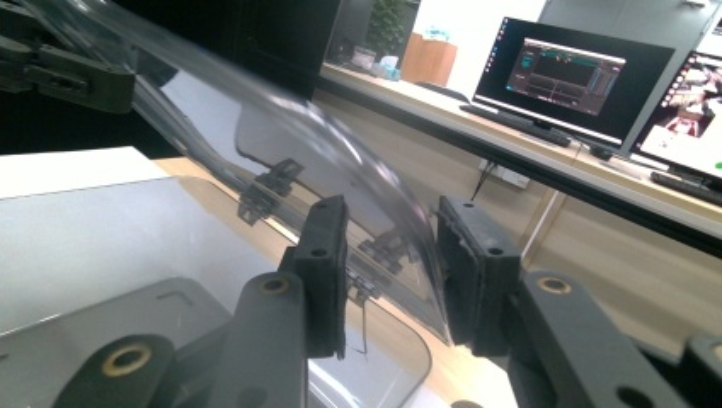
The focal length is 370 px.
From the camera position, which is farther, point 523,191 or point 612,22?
point 612,22

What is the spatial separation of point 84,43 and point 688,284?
1422mm

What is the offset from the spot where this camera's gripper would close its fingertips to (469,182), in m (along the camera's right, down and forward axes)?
(0.385, -0.081, 1.228)

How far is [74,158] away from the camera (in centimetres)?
46.1

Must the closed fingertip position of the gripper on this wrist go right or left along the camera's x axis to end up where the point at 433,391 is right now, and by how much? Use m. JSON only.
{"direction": "right", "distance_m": 0.049}

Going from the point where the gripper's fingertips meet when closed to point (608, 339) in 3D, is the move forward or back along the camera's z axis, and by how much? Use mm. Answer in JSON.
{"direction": "back", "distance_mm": 57}

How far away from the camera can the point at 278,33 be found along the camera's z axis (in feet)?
4.191

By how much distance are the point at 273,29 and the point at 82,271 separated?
121.8 centimetres

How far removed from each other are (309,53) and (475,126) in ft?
2.023

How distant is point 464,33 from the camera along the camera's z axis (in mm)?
3705

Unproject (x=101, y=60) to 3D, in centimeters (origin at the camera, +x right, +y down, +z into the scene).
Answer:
(-14.2, -7.8, 20.1)

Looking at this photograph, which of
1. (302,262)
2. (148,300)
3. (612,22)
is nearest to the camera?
(302,262)

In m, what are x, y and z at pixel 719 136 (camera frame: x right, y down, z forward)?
(1.143, -0.212, 1.172)

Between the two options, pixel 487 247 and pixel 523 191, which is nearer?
pixel 487 247

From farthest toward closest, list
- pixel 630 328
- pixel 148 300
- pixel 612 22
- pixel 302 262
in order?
pixel 612 22 → pixel 630 328 → pixel 148 300 → pixel 302 262

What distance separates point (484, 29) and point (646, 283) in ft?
10.360

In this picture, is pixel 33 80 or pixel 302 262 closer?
pixel 302 262

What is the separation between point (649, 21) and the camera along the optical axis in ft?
10.370

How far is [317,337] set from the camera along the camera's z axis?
78 mm

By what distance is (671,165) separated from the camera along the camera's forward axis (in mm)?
1258

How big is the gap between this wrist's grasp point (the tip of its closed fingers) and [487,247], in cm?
4.1

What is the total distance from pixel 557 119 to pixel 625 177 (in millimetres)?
449

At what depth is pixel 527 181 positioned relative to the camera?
1216mm

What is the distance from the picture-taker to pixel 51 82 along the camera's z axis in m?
0.186

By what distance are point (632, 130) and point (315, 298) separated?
160.1 cm

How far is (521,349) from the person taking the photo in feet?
0.229

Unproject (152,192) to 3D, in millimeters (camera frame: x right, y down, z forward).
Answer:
(-154, -8, 273)
